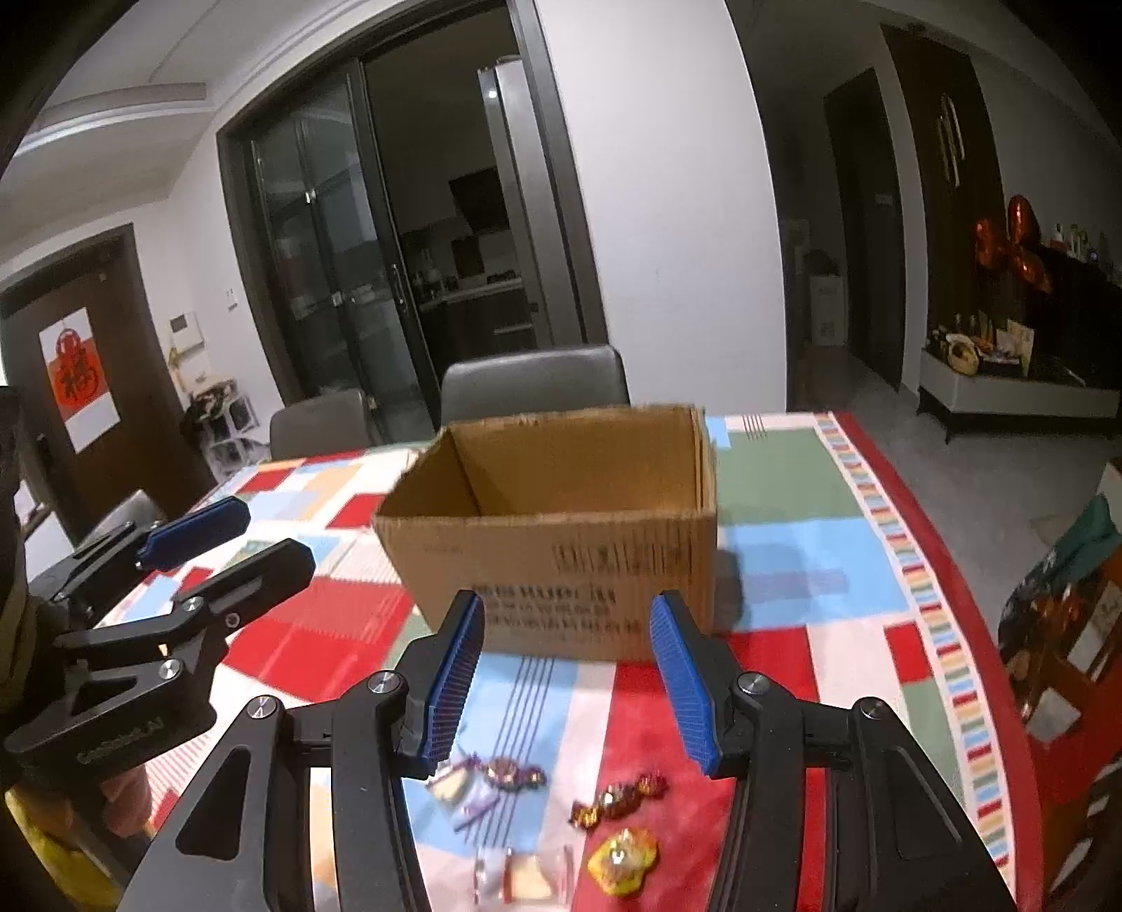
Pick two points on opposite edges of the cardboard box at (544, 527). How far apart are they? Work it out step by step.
True size ≈ 20.3 cm
Edge pixels: (541, 415), (549, 655)
Apparent size = √((549 - 541)² + (655 - 415)²) = 240 px
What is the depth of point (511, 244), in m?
3.350
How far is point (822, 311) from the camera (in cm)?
274.3
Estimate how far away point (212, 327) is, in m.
1.584
